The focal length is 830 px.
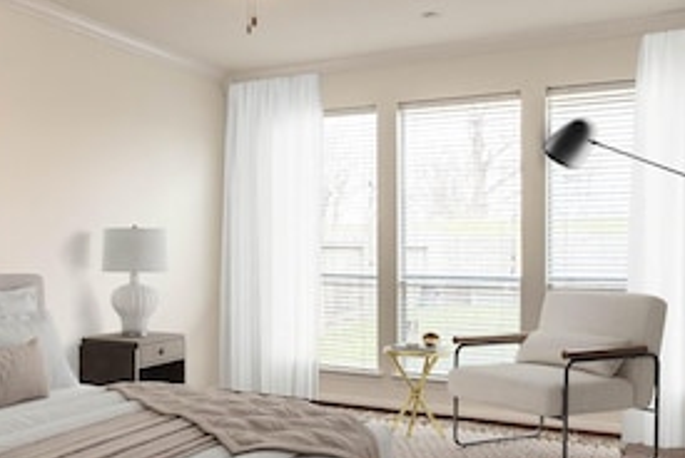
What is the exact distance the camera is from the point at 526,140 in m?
6.13

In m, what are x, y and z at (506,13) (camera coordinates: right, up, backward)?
(0.95, 1.31, -5.47)

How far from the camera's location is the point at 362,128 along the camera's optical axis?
6.59 meters

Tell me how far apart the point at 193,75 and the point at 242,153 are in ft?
2.37

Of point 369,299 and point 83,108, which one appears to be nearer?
point 83,108

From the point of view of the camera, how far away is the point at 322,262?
6.64 m

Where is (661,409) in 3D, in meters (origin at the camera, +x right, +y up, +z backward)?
(1.88, -1.11, -5.54)

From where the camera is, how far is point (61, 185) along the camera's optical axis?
16.1ft

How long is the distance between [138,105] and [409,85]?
79.1 inches

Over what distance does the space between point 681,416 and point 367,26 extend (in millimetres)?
3070

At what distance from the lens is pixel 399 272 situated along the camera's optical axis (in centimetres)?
645

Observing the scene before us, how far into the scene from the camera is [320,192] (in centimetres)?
648

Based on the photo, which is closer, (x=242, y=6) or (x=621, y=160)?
(x=242, y=6)

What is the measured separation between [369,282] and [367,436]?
335 cm

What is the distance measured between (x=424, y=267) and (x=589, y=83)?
164 centimetres

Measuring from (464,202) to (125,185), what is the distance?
2.44 metres

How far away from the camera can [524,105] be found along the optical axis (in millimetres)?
6111

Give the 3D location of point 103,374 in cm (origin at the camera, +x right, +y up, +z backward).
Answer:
(-146, -89, -489)

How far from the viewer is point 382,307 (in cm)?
648

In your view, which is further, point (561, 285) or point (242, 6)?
point (561, 285)

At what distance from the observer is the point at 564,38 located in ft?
19.6
